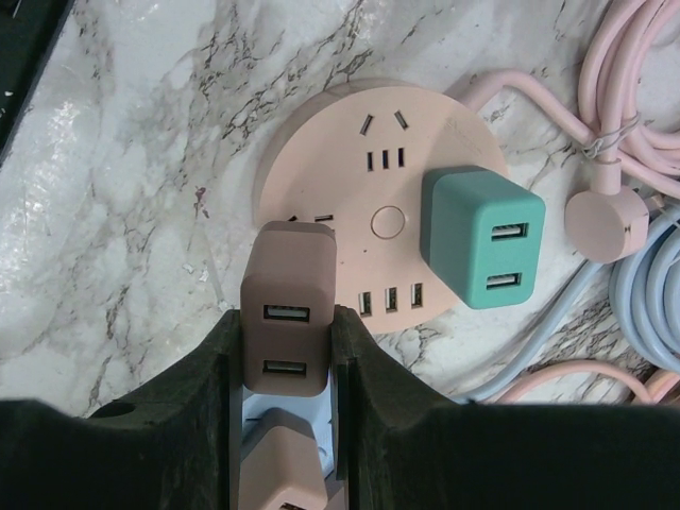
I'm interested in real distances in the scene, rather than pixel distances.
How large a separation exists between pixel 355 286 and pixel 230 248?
0.06 m

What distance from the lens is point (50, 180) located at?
184 millimetres

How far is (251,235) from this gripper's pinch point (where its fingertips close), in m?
0.07

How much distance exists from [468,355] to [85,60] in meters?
0.24

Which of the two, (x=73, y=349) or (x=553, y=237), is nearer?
(x=73, y=349)

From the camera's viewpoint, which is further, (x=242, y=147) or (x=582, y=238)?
(x=582, y=238)

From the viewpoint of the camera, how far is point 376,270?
20.0 centimetres

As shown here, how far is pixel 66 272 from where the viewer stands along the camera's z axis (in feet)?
0.66

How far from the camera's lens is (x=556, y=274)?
0.26 meters

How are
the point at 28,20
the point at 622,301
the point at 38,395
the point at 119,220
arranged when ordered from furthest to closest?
the point at 622,301, the point at 38,395, the point at 119,220, the point at 28,20

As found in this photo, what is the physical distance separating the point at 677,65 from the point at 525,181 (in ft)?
0.28

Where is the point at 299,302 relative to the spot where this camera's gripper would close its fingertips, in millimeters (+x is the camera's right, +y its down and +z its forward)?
(5, -7, -27)

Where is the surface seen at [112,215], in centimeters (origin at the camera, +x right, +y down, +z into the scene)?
(-10.0, -1.7, 19.5)

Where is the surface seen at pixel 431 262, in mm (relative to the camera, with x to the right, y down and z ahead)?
(36, 3, 185)

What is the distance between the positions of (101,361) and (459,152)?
0.19m

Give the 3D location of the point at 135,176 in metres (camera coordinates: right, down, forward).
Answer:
(-0.087, -0.033, 0.191)

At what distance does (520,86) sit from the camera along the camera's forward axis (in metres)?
0.20

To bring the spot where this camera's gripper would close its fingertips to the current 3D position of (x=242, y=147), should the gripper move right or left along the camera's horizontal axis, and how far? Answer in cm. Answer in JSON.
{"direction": "left", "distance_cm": 2.6}

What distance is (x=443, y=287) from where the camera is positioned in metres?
0.21

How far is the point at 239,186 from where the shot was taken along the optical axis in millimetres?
202

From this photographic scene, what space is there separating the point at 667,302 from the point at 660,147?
0.248 ft

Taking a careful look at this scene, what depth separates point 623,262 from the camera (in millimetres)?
246

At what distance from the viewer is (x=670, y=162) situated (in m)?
0.22

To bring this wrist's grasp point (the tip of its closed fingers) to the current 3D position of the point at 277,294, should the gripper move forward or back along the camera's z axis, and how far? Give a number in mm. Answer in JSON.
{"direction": "back", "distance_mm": 28}

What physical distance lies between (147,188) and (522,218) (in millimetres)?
149

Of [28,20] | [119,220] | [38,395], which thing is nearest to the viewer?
[28,20]

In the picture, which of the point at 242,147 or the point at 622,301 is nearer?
the point at 242,147
